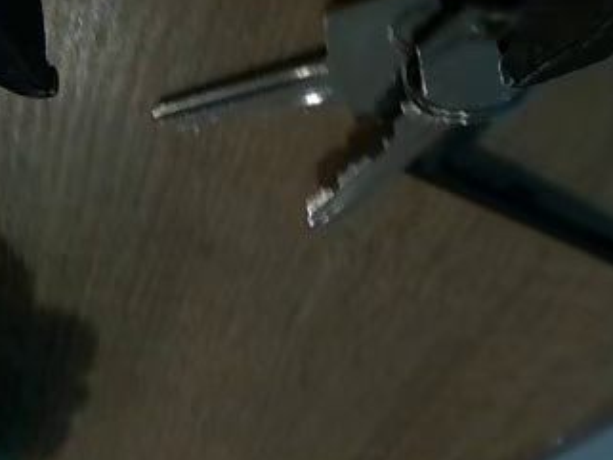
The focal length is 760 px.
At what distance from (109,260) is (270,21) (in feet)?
0.23

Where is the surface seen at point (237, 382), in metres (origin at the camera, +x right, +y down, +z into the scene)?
(-0.018, 0.040, 0.203)

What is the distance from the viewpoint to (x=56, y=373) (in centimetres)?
19.6

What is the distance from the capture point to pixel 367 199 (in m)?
0.16

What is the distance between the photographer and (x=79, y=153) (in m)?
0.15

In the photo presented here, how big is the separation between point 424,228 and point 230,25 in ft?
0.21

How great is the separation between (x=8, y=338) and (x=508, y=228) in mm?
121

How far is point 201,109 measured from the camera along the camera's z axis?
14.1cm

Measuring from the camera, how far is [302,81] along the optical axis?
0.451 ft

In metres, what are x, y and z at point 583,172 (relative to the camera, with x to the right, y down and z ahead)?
(0.055, -0.012, 0.158)

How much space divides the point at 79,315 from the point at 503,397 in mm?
114

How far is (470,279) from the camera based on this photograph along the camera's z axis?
0.18m

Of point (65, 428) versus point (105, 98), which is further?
point (65, 428)

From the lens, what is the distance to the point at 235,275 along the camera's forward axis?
174mm

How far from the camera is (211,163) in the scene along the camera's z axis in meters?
0.15

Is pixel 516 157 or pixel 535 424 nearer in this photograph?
pixel 516 157

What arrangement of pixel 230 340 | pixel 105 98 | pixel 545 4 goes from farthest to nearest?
pixel 230 340
pixel 105 98
pixel 545 4

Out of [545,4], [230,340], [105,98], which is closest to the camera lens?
[545,4]

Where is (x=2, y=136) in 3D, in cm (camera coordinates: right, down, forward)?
(-5.9, -1.8, 14.2)

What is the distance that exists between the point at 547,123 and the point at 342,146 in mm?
38

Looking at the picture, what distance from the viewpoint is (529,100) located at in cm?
14.3

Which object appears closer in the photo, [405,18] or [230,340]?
[405,18]

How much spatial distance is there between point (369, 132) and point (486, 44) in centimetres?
2.9
